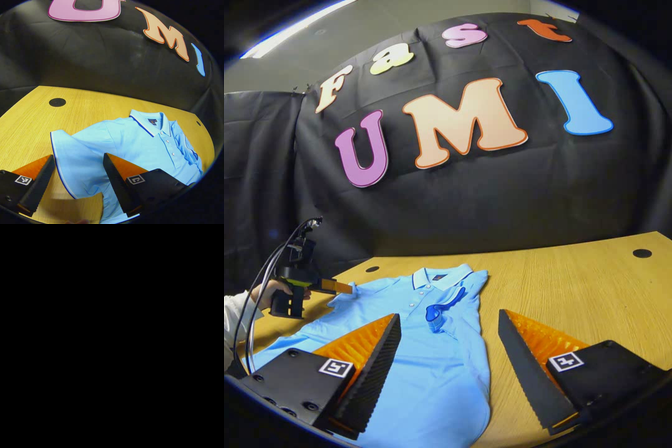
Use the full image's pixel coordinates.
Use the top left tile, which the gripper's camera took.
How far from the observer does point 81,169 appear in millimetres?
123

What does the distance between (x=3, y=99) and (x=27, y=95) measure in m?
0.206

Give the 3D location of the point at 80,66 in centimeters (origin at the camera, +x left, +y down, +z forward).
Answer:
(9.9, -18.5, 31.0)

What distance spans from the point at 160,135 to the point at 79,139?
0.732 feet

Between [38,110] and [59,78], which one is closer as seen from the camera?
[38,110]

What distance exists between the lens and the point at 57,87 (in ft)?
1.129

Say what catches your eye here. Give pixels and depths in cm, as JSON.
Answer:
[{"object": "light blue polo shirt", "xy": [129, 139], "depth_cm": 21.9}, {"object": "wooden table", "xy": [18, 130], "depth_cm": 13.0}]

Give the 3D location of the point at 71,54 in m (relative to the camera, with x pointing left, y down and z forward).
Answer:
(0.120, -0.229, 0.270)

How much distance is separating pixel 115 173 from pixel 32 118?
221 mm

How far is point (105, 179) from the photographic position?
12.2 cm

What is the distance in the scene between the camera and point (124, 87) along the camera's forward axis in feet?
1.320

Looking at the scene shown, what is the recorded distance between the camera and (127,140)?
0.704 ft

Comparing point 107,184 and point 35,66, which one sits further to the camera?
point 35,66

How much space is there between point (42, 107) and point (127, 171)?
26.1 centimetres

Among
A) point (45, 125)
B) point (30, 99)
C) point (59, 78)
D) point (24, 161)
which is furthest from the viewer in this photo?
point (59, 78)

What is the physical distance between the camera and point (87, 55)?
0.944ft

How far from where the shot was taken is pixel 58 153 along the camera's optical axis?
0.129m
